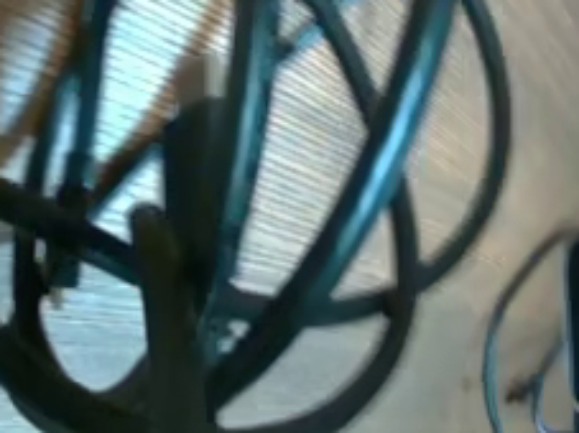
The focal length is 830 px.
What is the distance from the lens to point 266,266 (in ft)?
0.94

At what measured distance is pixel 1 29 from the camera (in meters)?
0.17

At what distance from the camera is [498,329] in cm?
52.6

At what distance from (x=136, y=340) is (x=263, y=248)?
5.8cm

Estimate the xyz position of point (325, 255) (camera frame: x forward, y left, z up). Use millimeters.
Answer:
(100, -4, -5)

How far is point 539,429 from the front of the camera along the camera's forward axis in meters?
0.72

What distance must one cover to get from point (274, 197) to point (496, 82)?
135 mm

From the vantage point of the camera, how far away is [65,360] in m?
0.22

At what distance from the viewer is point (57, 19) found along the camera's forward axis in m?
0.18

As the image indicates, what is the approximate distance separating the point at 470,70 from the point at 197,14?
0.17m

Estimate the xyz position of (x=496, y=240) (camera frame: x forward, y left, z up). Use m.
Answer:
(0.455, -0.107, -0.013)

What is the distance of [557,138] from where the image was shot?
18.15 inches

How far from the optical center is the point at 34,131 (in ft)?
0.61

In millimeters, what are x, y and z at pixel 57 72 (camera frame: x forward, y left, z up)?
(183, 53, 33)

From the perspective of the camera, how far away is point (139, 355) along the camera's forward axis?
0.25 meters
